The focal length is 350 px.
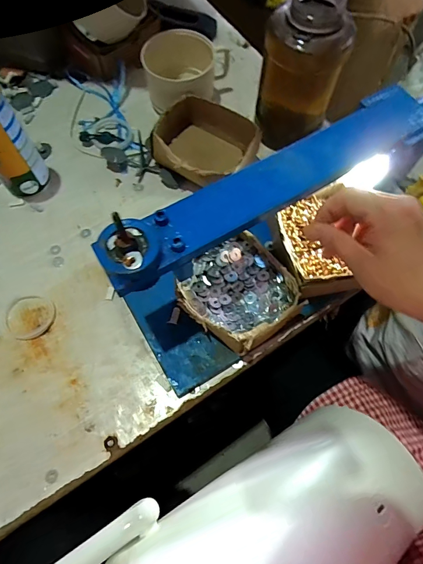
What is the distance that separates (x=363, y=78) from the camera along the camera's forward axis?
107.6cm

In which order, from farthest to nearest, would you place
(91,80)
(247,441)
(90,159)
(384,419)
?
(247,441)
(91,80)
(90,159)
(384,419)

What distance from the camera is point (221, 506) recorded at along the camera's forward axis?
12.02 inches

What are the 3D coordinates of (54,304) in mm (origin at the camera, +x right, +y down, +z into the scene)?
(-201, 29, 453)

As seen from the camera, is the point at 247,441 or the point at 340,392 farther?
the point at 247,441

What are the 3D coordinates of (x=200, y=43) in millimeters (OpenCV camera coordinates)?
(-16, -358, 530)

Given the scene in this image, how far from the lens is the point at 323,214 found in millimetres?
320

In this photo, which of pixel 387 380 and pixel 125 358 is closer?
pixel 125 358

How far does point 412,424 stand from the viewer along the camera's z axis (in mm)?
500

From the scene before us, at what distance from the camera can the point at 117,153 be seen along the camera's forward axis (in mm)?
542

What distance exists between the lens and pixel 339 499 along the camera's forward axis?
1.032 feet

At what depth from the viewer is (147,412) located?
40.4cm

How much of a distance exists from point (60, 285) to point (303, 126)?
0.419 m

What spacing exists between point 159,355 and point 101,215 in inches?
8.71

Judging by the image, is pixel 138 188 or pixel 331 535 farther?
pixel 138 188

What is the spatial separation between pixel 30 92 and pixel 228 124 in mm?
345

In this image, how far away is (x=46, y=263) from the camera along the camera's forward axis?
47.7cm

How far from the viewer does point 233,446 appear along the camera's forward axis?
1.035 m

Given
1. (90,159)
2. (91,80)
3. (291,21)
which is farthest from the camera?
(91,80)

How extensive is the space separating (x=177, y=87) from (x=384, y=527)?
0.579 metres

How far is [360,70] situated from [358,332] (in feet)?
2.922

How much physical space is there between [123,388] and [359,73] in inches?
45.85

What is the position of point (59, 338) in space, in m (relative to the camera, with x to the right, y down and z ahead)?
(-0.188, 0.070, 0.438)
